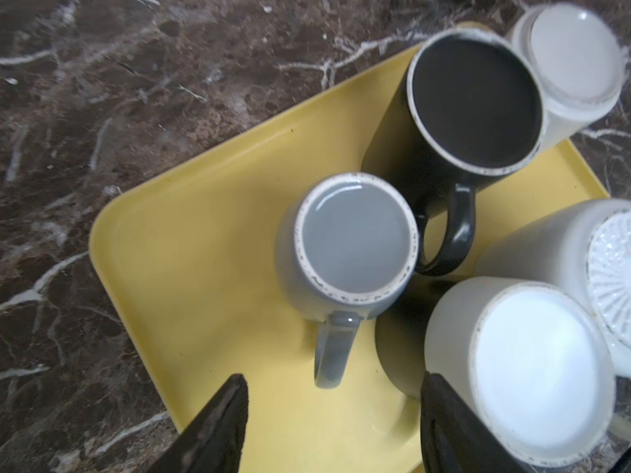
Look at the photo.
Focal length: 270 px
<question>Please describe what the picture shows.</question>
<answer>Several grey, black and white mugs stand upside down on and around a yellow tray on a dark, veined surface, with two black gripper fingers in view.</answer>
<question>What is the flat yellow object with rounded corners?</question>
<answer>It is a tray.</answer>
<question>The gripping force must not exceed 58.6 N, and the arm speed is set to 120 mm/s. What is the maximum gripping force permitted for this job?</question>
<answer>58.6 N.</answer>
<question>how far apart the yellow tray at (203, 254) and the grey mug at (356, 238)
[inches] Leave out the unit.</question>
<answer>5.4</answer>
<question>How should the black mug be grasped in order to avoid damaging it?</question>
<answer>Gently, by the handle.</answer>
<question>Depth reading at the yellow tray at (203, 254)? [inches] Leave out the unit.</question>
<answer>8.1</answer>
